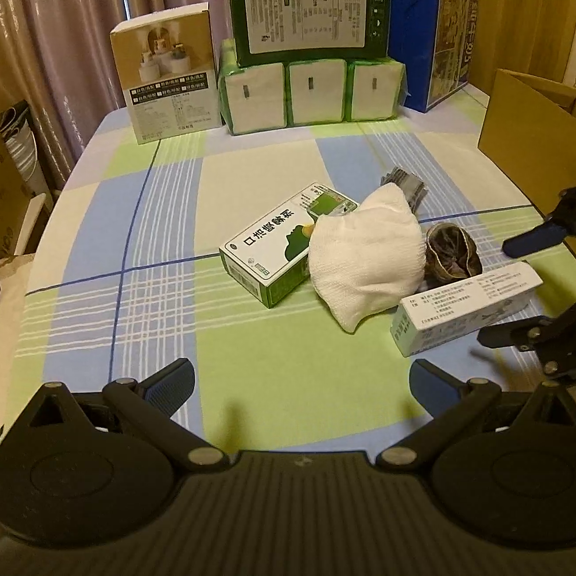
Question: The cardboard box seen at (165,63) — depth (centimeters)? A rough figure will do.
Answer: 33 centimeters

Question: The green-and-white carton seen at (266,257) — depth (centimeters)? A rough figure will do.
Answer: 24 centimeters

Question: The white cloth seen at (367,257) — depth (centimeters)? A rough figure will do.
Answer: 22 centimeters

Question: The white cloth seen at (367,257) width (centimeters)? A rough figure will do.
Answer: 9 centimeters

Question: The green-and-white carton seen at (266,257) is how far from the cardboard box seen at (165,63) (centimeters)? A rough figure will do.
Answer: 32 centimeters

